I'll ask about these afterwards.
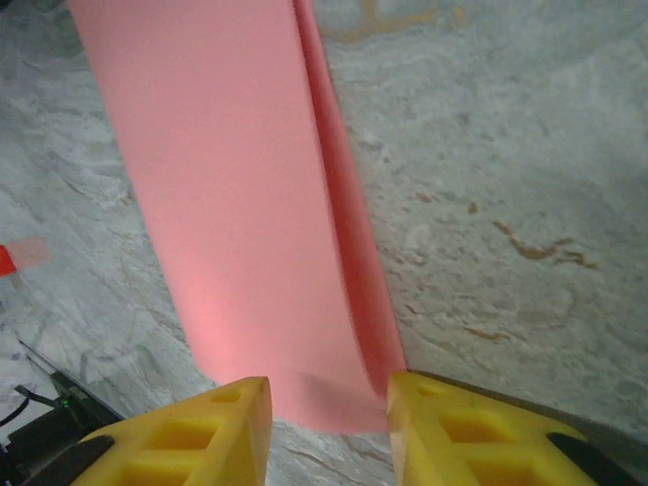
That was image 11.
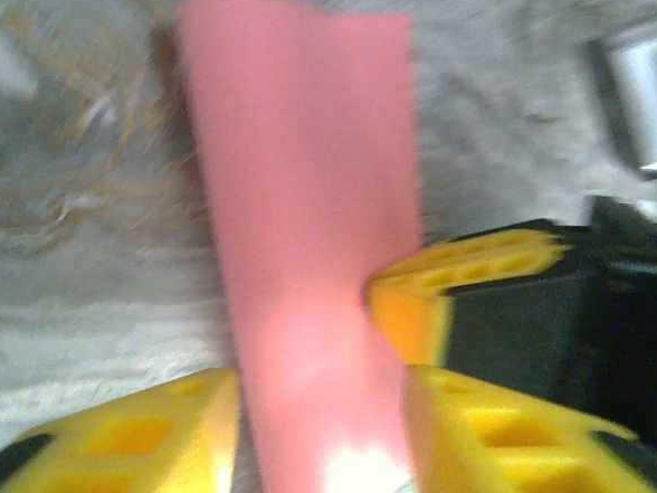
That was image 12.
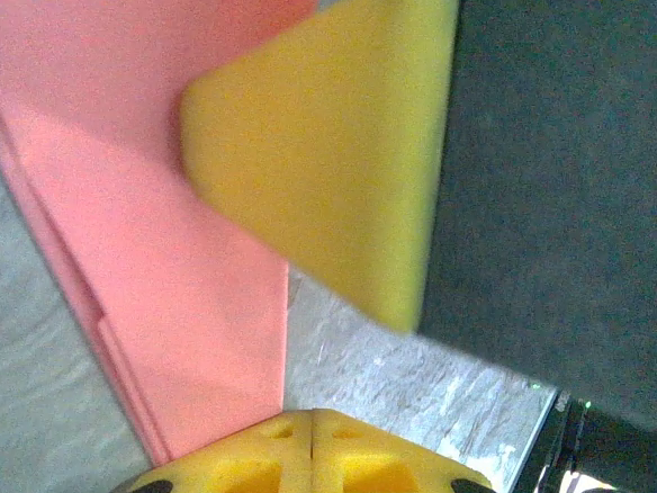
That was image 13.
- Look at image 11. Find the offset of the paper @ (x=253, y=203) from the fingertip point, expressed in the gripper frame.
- left 21 millimetres, up 35 millimetres and forward 34 millimetres
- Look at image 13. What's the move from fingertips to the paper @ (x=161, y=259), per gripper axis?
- left 22 millimetres, up 44 millimetres and back 8 millimetres
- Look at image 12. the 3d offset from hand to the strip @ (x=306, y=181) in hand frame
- left 4 millimetres, up 23 millimetres and forward 65 millimetres
